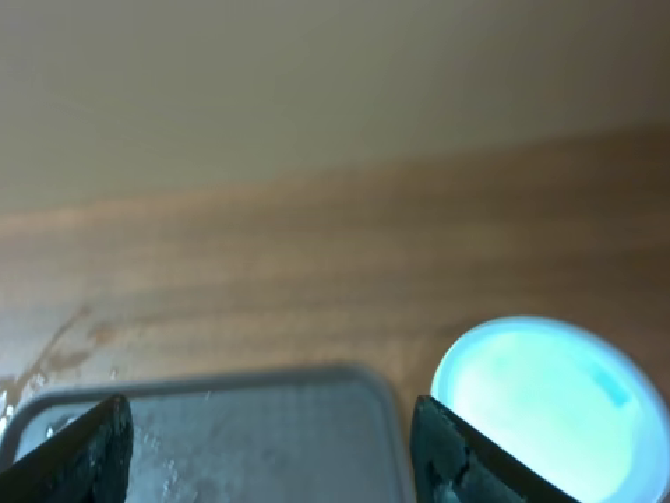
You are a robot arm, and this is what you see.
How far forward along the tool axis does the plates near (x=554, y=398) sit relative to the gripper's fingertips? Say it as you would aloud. twenty-six centimetres
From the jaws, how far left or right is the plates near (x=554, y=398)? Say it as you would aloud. right: twenty-seven centimetres
